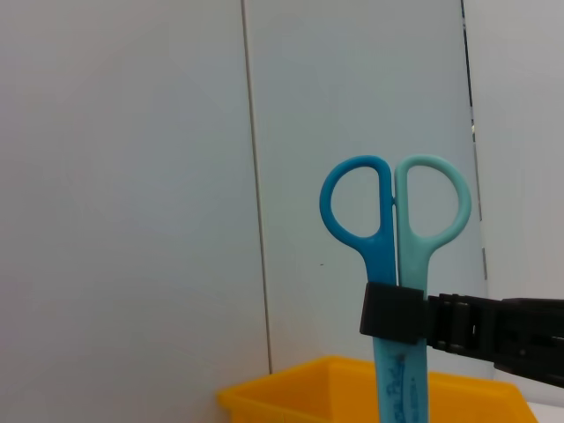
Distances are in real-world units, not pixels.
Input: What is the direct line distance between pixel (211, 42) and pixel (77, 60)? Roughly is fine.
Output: roughly 0.12 meters
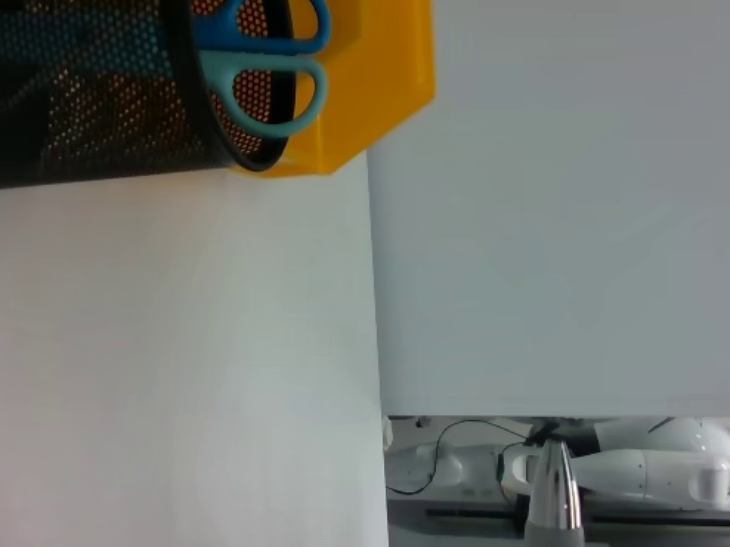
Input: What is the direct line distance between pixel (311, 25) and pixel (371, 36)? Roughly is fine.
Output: roughly 0.13 meters
